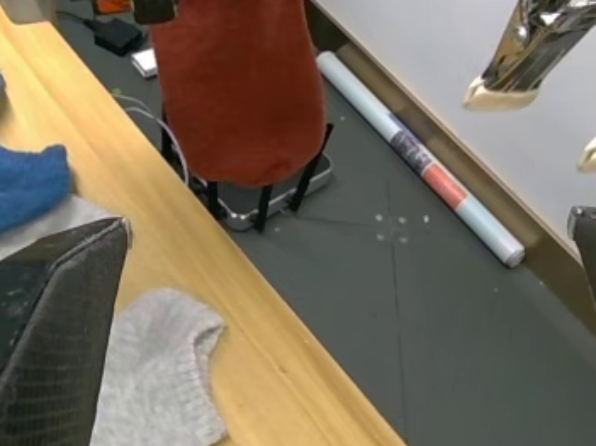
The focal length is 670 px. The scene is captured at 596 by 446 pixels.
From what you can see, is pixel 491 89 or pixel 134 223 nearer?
pixel 491 89

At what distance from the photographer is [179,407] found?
0.312 m

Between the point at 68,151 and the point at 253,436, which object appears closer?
the point at 253,436

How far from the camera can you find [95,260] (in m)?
0.090

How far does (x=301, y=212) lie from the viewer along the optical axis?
1182mm

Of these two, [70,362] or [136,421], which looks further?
[136,421]

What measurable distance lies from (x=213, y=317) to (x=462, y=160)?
0.964 metres

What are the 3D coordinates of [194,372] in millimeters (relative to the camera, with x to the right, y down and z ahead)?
(-49, 70, 320)

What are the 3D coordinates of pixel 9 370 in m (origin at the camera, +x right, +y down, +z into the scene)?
(-0.028, 0.014, 0.065)

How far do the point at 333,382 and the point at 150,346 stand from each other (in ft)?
0.301

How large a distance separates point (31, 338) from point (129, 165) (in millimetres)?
346

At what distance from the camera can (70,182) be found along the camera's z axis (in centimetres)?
39.1

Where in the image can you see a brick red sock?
(240, 83)

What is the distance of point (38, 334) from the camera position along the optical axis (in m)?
0.071

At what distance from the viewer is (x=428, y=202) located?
1.242 m

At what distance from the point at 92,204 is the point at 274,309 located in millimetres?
123

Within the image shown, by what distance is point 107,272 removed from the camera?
9.6 cm

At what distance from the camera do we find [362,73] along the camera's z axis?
4.532 feet
